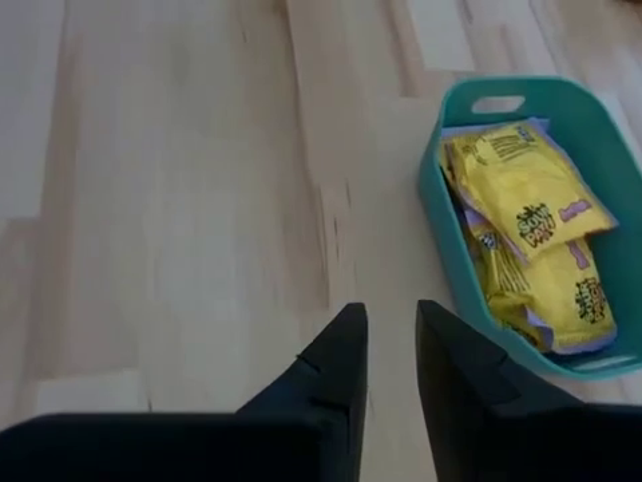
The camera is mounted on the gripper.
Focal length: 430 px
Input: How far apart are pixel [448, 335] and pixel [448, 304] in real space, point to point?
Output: approx. 6.4 in
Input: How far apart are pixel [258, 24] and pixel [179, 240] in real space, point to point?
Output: approx. 6.3 in
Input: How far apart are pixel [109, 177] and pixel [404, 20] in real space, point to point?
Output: approx. 9.2 in
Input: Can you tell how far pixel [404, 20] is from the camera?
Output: approx. 12.6 in
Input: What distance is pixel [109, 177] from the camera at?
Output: approx. 9.1 in
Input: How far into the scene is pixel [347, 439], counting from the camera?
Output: approx. 2.4 in
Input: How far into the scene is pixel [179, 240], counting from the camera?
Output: approx. 8.9 in
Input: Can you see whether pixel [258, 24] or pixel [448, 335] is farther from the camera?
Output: pixel [258, 24]
